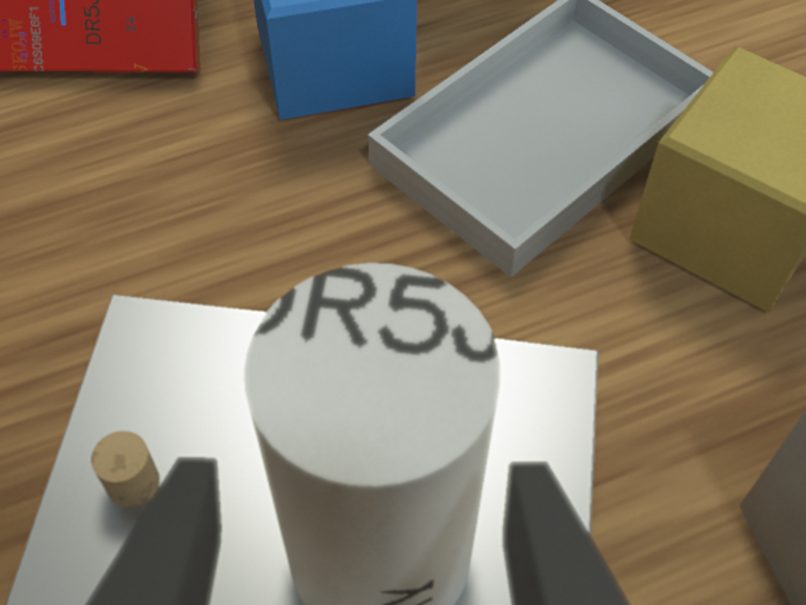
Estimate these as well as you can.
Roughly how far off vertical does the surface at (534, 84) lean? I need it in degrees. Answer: ~90°
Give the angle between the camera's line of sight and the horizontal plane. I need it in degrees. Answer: ~56°
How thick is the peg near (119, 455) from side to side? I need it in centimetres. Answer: ~0.9 cm
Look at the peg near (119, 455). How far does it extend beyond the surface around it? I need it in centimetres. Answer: ~1.1 cm
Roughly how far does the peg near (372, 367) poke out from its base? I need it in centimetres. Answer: ~6.0 cm
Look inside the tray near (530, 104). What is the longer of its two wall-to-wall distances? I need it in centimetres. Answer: ~6.5 cm
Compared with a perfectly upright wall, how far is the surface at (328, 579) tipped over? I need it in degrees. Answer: ~0°
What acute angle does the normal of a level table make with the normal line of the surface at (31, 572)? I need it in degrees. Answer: ~0°
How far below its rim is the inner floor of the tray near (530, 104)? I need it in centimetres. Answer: ~0.8 cm
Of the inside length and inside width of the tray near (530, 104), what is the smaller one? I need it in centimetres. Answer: ~3.9 cm
